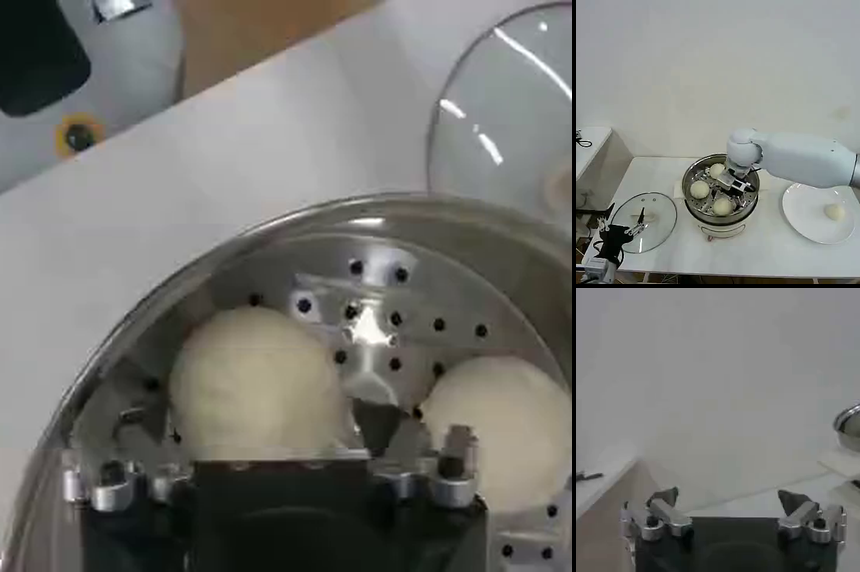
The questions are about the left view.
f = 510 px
point 428,107 or point 358,202 nearer camera = point 358,202
nearer item, point 353,97 vs the holed tray located at 392,286 = the holed tray located at 392,286
line length the holed tray located at 392,286 to point 428,107 = 0.25 m
viewer distance to point 431,380 = 0.27 m
dist point 353,97 to point 413,61 = 0.07 m
point 413,61 depth (from camera) = 0.44 m
point 431,380 ↔ point 9,137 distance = 0.81 m
camera range to point 342,148 = 0.42 m
